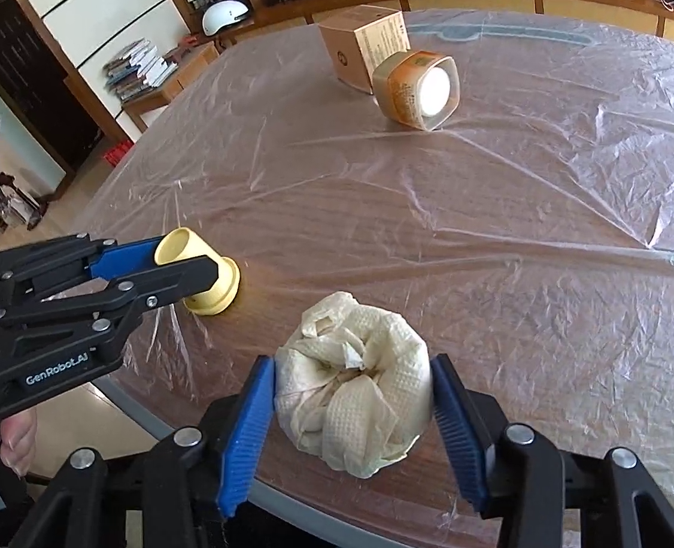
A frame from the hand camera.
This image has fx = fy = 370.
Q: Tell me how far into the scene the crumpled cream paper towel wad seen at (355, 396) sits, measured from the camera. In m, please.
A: The crumpled cream paper towel wad seen at (355, 396) sits about 0.105 metres away.
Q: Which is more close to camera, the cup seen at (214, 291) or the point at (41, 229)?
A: The cup seen at (214, 291), I think.
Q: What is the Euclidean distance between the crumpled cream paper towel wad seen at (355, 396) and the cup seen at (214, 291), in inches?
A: About 4.1 inches.
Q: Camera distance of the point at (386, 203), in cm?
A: Estimated at 19.8 centimetres.
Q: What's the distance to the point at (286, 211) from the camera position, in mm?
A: Maybe 219 millimetres.
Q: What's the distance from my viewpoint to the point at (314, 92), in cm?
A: Looks like 29.0 centimetres.
